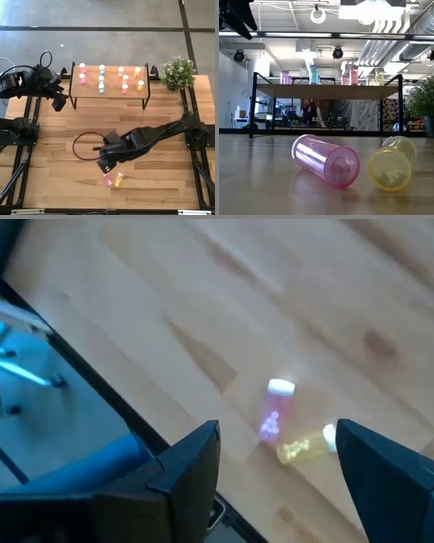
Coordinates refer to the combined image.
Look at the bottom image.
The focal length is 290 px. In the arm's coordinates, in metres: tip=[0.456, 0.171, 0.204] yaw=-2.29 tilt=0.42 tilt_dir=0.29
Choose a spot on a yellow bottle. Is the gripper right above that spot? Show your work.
Yellow bottle: at (304, 447)
Spot straight below the gripper: (337, 373)
Offset right in the picture ≈ -0.031 m
Offset up in the picture ≈ -0.082 m
Picture right, in the arm's axes = (cos(yaw), sin(yaw)) = (cos(-2.29), sin(-2.29)) = (-0.659, -0.752)
Picture up, in the arm's axes = (-sin(yaw), cos(yaw)) = (0.752, -0.659)
Move = offset right × picture right + offset up × picture up = -0.031 × (-0.659, -0.752) + (-0.082) × (0.752, -0.659) = (-0.041, 0.077) m
Target = tip + move = (0.456, 0.171) + (-0.041, 0.077) = (0.415, 0.248) m
Distance to move = √((-0.041)² + 0.077²) = 0.087 m
Lined up (within 0.02 m)? 0.087 ≥ 0.02, so no
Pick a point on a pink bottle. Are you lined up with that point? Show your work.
Pink bottle: at (273, 410)
Spot straight below the gripper: (337, 373)
Offset right in the picture ≈ -0.066 m
Offset up in the picture ≈ -0.043 m
Picture right, in the arm's axes = (cos(yaw), sin(yaw)) = (cos(-2.29), sin(-2.29)) = (-0.659, -0.752)
Picture up, in the arm's axes = (-sin(yaw), cos(yaw)) = (0.752, -0.659)
Move = offset right × picture right + offset up × picture up = -0.066 × (-0.659, -0.752) + (-0.043) × (0.752, -0.659) = (0.011, 0.078) m
Target = tip + move = (0.456, 0.171) + (0.011, 0.078) = (0.467, 0.249) m
Distance to move = √(0.011² + 0.078²) = 0.079 m
Lined up (within 0.02 m)? 0.079 ≥ 0.02, so no
